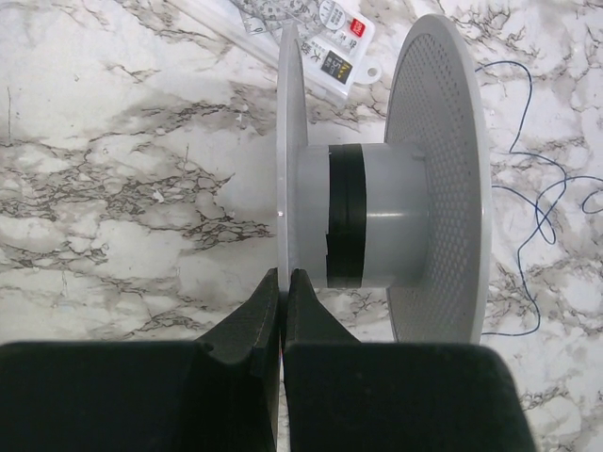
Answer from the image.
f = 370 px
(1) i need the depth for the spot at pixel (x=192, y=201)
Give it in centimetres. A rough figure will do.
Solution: 28 centimetres
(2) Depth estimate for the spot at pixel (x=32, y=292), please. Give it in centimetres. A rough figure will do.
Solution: 24 centimetres
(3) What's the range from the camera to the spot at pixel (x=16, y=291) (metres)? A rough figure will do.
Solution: 0.24 metres
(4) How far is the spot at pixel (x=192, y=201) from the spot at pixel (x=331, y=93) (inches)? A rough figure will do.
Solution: 6 inches
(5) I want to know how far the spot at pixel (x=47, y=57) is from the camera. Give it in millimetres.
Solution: 240 millimetres
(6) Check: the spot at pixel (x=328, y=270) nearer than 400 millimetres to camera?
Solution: yes
